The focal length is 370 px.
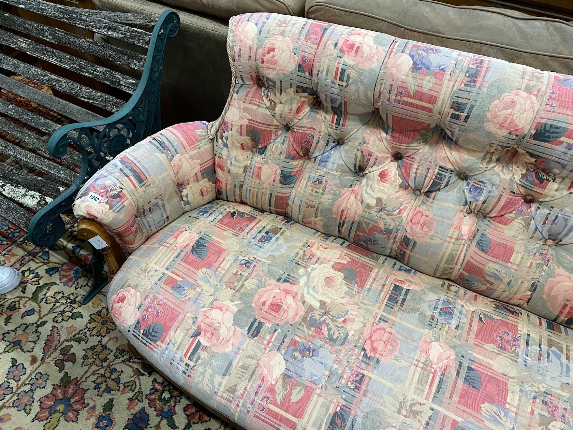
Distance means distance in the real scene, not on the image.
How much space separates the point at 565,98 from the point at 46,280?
172 centimetres

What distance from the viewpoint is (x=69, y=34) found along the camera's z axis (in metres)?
1.50

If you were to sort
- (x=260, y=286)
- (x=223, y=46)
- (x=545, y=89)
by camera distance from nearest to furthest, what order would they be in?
1. (x=545, y=89)
2. (x=260, y=286)
3. (x=223, y=46)

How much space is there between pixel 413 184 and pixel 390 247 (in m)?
0.18

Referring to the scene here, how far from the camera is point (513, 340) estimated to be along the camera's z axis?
875 mm

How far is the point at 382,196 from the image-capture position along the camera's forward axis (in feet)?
3.25

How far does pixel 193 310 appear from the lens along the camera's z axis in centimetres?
95

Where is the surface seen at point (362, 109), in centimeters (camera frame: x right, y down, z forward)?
(19, -27, 94)

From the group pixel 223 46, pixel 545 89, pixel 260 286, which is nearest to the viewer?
pixel 545 89

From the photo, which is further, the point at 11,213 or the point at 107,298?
the point at 11,213

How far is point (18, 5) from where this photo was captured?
161 cm

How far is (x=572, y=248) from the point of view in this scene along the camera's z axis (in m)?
0.84

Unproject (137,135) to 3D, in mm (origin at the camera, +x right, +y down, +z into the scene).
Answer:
(-527, -281, 1317)

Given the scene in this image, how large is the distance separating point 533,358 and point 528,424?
0.15 m

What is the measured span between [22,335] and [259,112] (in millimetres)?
1120

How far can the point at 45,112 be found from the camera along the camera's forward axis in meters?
2.09

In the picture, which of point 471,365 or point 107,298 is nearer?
point 471,365

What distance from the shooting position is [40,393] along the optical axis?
1156 millimetres

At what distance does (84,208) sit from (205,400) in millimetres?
559

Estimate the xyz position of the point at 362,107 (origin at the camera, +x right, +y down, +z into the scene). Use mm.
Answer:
(191, -271, 935)

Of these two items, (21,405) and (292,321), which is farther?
(21,405)

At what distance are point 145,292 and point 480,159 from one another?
0.90m

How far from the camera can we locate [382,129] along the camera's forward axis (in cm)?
97
